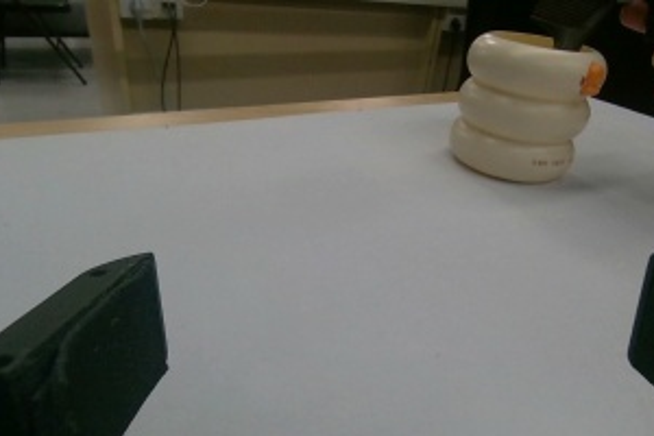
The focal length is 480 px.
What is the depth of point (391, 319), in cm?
22.5
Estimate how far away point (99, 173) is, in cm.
31.3
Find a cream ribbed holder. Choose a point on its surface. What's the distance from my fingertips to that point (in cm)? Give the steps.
Where the fingertips would meet: pixel (389, 270), depth ≈ 11.2 cm
Cream ribbed holder: pixel (524, 107), depth ≈ 34.7 cm
Forward = object depth - fingertip depth = 34.7 - 11.2 = 23.5 cm
Right of the fingertips ≈ 12.0 cm
Down from the fingertips ≈ -11.5 cm
Straight-line distance = √(forward² + right² + down²) = √(23.5² + 12.0² + (-11.5)²) = 28.8 cm
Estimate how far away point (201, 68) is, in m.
1.477
